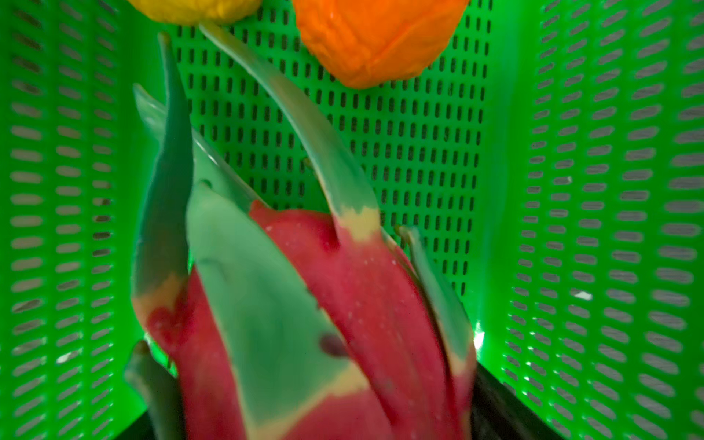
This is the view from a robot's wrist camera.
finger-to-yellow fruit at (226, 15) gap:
15.4 centimetres
